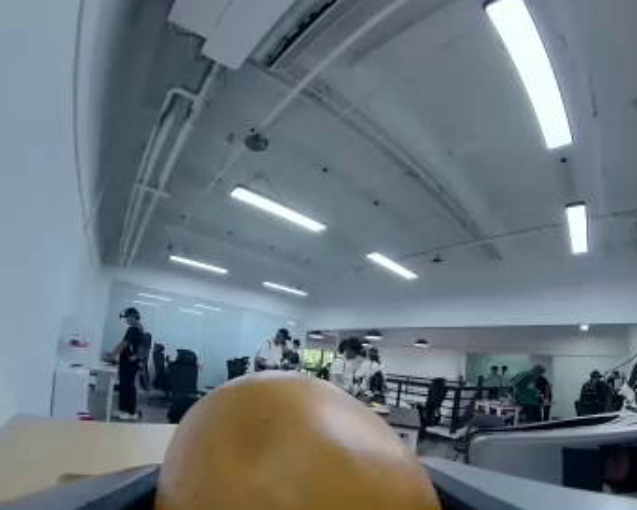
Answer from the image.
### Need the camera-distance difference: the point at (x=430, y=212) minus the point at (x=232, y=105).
Roughly 137 centimetres

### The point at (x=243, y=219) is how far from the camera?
Roughly 487 centimetres

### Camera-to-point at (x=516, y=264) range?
Roughly 442 centimetres

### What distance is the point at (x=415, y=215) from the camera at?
Roughly 413 centimetres

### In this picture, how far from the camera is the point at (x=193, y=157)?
Roughly 339 centimetres

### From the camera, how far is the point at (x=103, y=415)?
Roughly 266 centimetres

